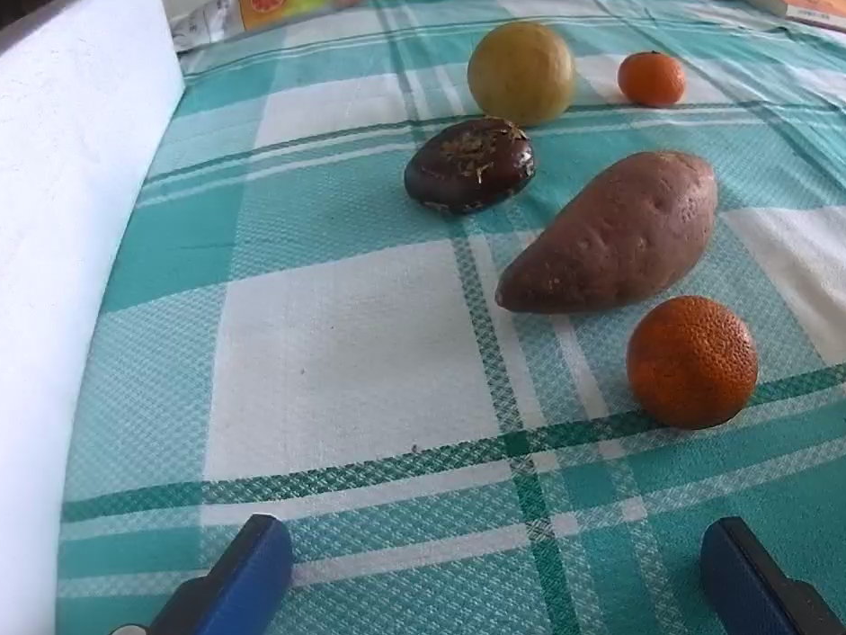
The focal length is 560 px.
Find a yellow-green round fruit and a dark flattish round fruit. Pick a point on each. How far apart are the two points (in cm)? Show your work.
Yellow-green round fruit: at (520, 71), depth ≈ 20.9 cm
Dark flattish round fruit: at (475, 165), depth ≈ 17.5 cm
Offset across the image ≈ 6.1 cm
Depth offset = 20.9 - 17.5 = 3.4 cm
Total distance = sqrt(offset across the image^2 + depth offset^2) = sqrt(6.1^2 + 3.4^2) = 7.0 cm
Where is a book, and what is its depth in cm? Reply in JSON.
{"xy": [823, 6], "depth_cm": 43.1}
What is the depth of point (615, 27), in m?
0.35
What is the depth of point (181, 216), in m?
0.20
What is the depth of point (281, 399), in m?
0.14
